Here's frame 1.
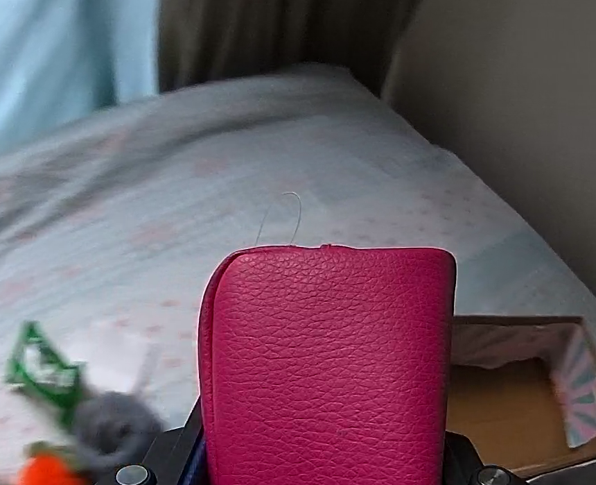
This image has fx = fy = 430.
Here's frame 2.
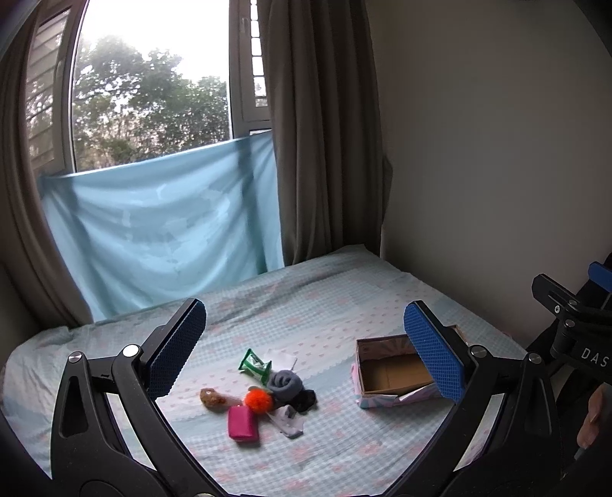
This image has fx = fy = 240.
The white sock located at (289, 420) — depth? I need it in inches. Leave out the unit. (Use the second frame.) 18.6
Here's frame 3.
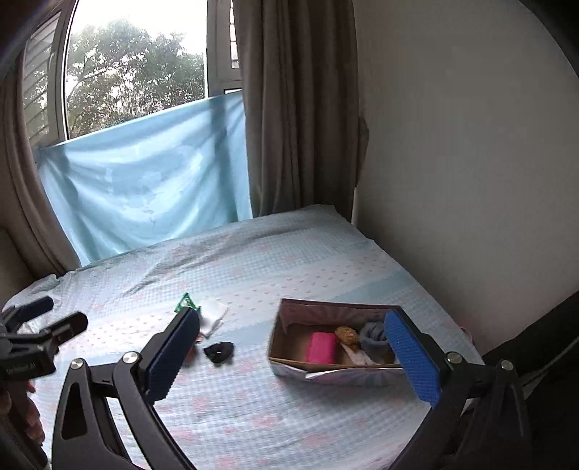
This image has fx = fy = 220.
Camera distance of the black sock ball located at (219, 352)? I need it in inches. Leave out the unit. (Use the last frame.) 18.8
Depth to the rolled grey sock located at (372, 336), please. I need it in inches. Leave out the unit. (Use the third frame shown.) 18.1
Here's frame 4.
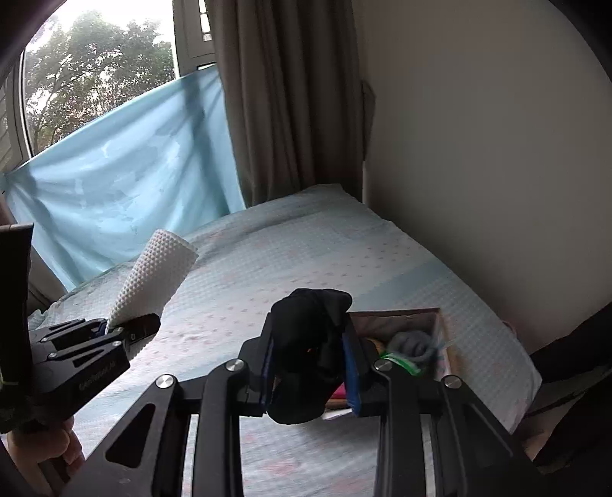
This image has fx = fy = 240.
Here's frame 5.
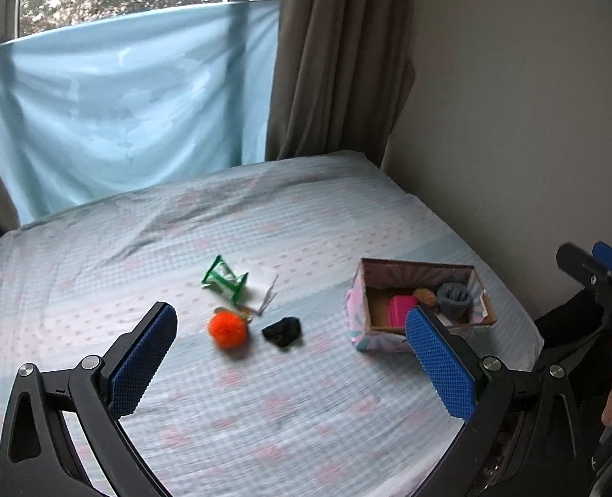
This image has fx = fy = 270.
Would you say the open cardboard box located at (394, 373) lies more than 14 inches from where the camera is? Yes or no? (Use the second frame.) Yes.
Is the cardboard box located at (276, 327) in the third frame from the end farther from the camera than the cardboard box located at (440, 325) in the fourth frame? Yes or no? Yes.
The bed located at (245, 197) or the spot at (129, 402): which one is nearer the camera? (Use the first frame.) spot at (129, 402)
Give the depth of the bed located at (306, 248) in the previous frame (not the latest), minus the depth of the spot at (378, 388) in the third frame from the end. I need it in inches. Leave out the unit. 10.8
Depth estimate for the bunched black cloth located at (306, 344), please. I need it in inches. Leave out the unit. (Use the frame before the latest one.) 3.6
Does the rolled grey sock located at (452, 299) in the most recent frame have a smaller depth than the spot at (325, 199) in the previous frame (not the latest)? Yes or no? Yes.
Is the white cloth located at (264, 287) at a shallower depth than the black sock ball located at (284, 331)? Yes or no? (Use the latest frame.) No.
